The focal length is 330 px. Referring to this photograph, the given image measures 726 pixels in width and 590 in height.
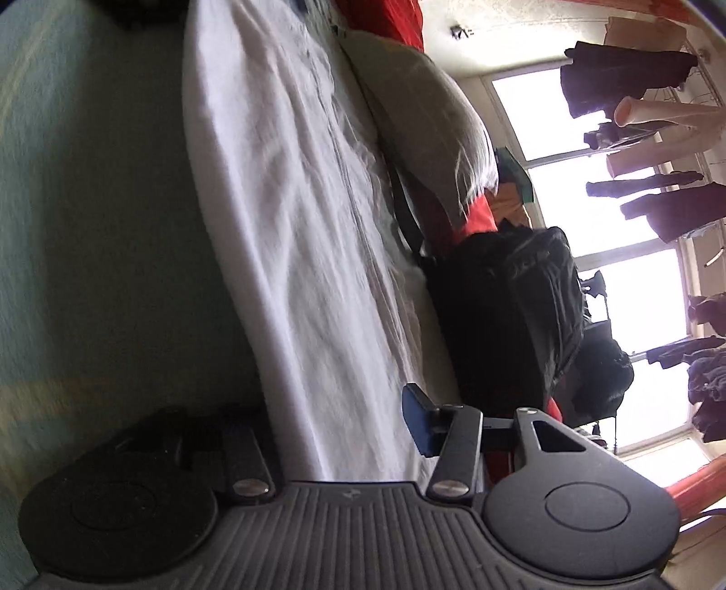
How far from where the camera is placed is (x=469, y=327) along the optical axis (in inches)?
18.67

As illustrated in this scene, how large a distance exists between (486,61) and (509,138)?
2.062 ft

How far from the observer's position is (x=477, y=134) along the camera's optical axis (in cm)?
59.4

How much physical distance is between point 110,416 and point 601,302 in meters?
1.934

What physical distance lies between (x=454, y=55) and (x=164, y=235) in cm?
250.1

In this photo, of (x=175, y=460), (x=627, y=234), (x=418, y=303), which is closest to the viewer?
(x=175, y=460)

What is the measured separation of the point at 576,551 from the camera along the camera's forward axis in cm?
3.5

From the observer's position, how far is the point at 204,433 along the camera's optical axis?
3.08 inches

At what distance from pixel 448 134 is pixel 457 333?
0.341 m

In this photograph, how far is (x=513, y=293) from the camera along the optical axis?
417 mm

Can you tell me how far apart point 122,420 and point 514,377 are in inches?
19.26

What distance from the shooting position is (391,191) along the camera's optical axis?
0.450 m

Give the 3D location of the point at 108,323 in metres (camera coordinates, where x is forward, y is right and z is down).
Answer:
(0.082, -0.073, 0.003)

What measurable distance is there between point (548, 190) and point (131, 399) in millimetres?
2587

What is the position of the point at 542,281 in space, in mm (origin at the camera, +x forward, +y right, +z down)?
(464, 297, -48)

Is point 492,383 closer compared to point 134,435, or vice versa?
point 134,435

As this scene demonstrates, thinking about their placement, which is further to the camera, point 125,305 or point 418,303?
point 418,303

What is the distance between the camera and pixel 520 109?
1.968 m

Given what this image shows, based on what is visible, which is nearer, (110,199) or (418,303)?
(110,199)

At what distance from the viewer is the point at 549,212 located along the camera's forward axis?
2041mm

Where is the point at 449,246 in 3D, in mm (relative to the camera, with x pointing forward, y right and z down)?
(551, 166, -112)

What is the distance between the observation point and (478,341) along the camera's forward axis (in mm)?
472

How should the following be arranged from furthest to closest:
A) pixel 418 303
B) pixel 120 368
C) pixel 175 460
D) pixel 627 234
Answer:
1. pixel 627 234
2. pixel 418 303
3. pixel 120 368
4. pixel 175 460
